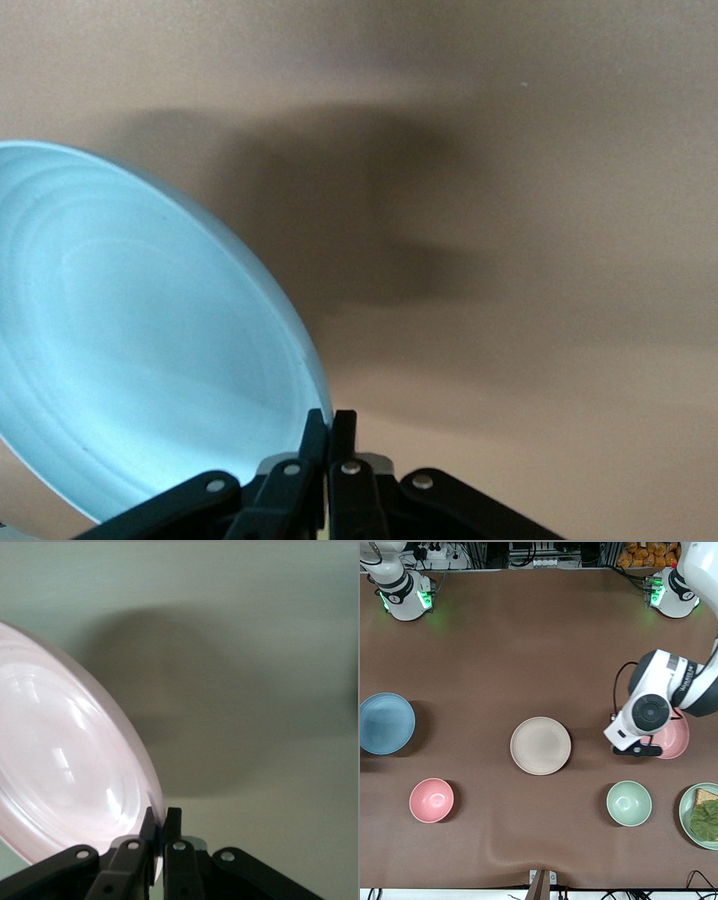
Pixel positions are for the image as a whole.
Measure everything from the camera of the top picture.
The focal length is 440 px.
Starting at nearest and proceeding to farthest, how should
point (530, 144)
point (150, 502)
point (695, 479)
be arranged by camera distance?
1. point (150, 502)
2. point (530, 144)
3. point (695, 479)

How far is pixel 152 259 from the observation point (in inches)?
6.77

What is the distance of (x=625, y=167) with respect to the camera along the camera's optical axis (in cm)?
17.0

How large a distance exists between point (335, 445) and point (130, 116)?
20.6 centimetres

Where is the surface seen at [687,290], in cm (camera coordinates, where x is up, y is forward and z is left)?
(-0.8, 18.7, -14.2)

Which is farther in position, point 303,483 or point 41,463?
point 41,463

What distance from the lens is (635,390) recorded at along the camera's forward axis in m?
0.223

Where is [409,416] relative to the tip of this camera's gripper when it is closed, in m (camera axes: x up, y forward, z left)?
(-0.037, 0.127, -0.043)

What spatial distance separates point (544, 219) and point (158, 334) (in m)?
0.178

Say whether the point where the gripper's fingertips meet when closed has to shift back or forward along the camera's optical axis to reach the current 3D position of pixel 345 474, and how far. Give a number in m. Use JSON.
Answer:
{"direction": "back", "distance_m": 0.051}

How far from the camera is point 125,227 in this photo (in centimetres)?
16.8

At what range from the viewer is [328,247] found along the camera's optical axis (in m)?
0.237

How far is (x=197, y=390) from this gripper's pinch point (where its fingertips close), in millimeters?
73

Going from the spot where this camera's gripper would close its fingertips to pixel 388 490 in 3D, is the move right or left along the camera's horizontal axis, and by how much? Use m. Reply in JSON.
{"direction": "right", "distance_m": 0.018}

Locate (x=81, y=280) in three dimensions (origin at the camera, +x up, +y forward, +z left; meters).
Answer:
(-0.004, 0.187, 0.122)

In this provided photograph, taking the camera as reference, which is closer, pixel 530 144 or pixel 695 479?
pixel 530 144

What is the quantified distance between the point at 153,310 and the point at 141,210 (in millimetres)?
47

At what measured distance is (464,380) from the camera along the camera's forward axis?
0.841ft

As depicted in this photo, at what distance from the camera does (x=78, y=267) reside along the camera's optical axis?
184 mm

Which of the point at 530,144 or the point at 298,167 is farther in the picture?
the point at 298,167

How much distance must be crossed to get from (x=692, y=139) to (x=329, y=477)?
0.561 feet

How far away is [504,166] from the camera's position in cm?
18.4

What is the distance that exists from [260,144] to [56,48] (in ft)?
0.401

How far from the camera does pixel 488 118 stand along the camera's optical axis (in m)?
0.177

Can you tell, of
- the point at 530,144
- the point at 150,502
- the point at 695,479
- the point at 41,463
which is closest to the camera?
the point at 150,502

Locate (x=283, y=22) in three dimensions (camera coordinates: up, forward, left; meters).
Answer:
(0.105, 0.182, 0.033)

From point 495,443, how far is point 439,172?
183mm
